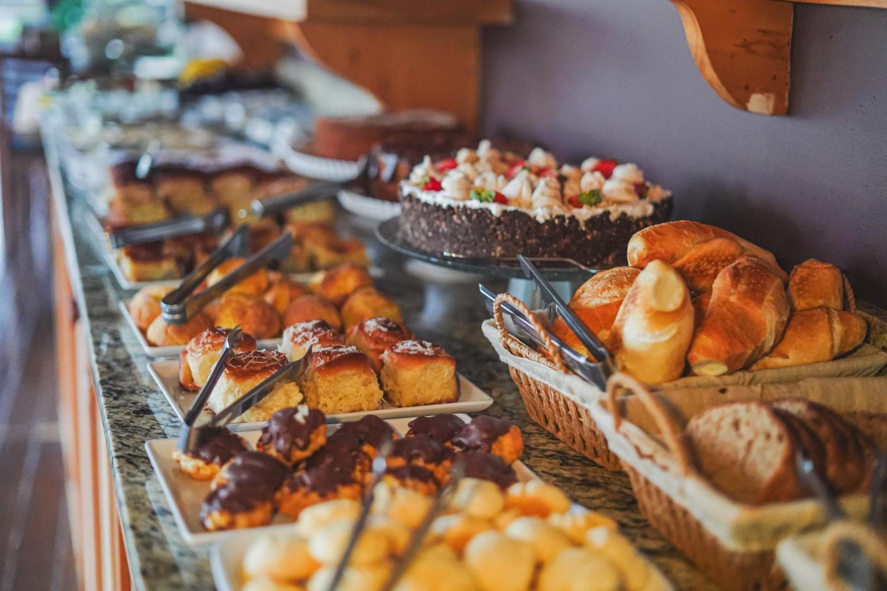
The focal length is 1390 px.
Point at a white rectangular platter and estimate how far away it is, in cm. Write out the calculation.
Position in the image: (198, 489)
Opposite edges: (163, 491), (520, 462)
Apparent size = sqrt((520 - 163)**2 + (491 - 462)**2) = 358 px
Real size ~ 29.5 cm
Depth = focal length * real size / apparent size = 1390 * 29.5 / 358 = 114.5 cm
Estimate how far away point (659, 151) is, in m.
1.713
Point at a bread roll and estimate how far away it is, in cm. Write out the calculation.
Position in the image: (693, 250)
Opposite edges: (628, 243), (784, 272)
Apparent size = sqrt((784 - 628)**2 + (272 - 243)**2) = 159 px
Real size ~ 14.6 cm
Depth = focal length * real size / apparent size = 1390 * 14.6 / 159 = 127.6 cm
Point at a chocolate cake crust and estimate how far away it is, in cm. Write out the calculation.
Position in the image: (520, 233)
Opposite edges: (398, 228), (667, 220)
Apparent size = sqrt((667 - 398)**2 + (228 - 220)**2) = 269 px
Real size ~ 28.6 cm
Depth = focal length * real size / apparent size = 1390 * 28.6 / 269 = 147.8 cm
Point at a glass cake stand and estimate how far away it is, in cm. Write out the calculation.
Position in the image: (495, 265)
Opposite edges: (376, 237), (608, 267)
Apparent size = sqrt((608 - 376)**2 + (267 - 237)**2) = 234 px
Real size ~ 24.9 cm
Depth = focal length * real size / apparent size = 1390 * 24.9 / 234 = 147.9 cm
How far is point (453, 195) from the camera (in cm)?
151.2
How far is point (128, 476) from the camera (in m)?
1.187
